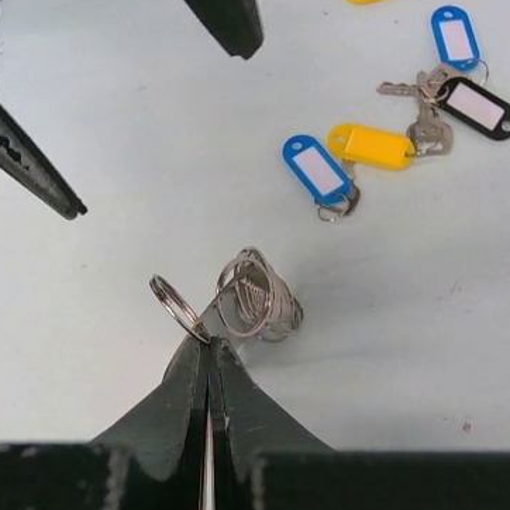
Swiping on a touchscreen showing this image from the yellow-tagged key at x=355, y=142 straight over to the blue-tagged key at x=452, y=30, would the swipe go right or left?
Right.
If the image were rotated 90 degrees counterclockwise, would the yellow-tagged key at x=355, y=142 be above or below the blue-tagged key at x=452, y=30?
Below.
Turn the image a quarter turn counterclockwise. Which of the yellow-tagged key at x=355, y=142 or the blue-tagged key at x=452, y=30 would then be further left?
The blue-tagged key.
